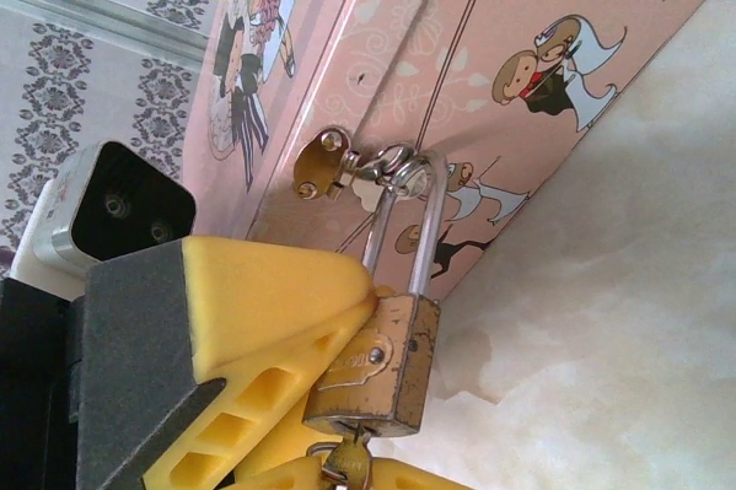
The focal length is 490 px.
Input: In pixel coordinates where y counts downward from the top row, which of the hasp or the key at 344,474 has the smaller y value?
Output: The hasp
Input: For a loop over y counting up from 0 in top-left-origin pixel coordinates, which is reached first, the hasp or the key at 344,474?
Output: The hasp
